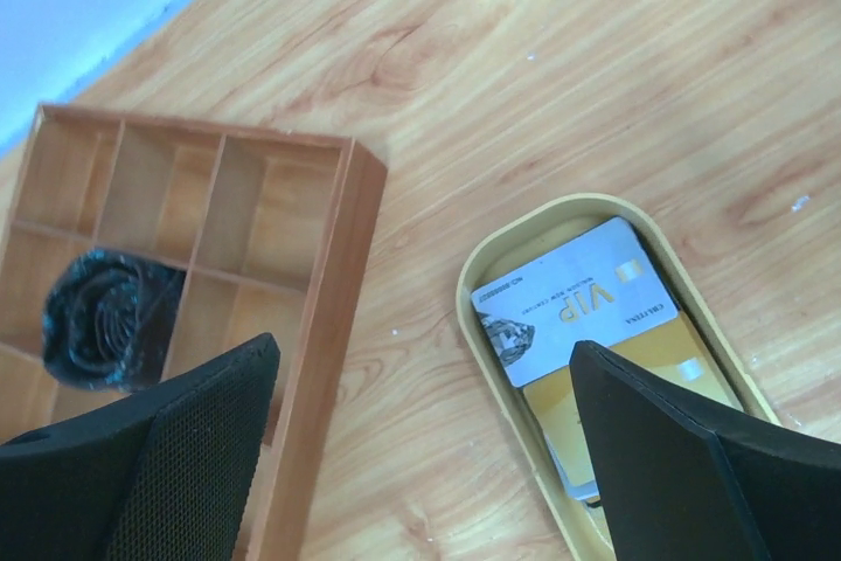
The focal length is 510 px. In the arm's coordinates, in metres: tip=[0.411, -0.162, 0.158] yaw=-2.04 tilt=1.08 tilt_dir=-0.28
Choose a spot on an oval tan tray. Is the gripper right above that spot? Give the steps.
Oval tan tray: pixel (574, 213)
Spot straight below the gripper: (498, 360)
Error right in the picture: about 0.039 m
Error up in the picture: about 0.078 m
Picture right, in the arm's axes = (cos(yaw), sin(yaw)) = (cos(-2.04), sin(-2.04)) = (-0.452, -0.892)
Picture up, in the arm's axes = (-sin(yaw), cos(yaw)) = (0.892, -0.452)
Move = error right * picture right + error up * picture up = 0.039 * (-0.452, -0.892) + 0.078 * (0.892, -0.452) = (0.052, -0.070) m
Target = tip + move = (0.411, -0.162) + (0.052, -0.070) = (0.463, -0.232) m
Length of the move = sqrt(0.052^2 + (-0.070)^2) = 0.087 m
Lined up (within 0.02 m)? 0.087 >= 0.02, so no
